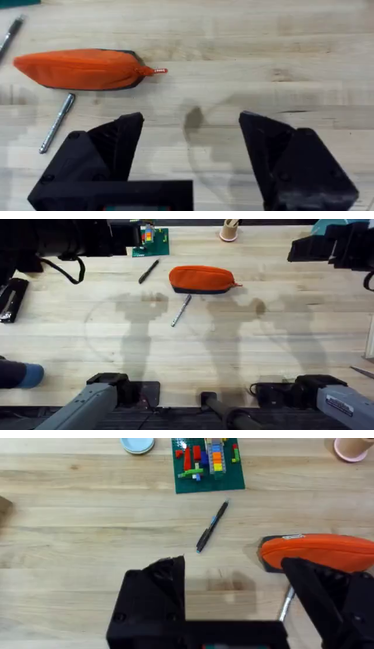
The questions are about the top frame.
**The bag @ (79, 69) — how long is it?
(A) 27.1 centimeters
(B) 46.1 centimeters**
(A) 27.1 centimeters

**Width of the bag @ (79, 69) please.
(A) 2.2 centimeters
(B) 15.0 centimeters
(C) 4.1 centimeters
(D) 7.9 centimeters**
(D) 7.9 centimeters

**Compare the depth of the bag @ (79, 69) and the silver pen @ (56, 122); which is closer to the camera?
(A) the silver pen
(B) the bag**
(B) the bag

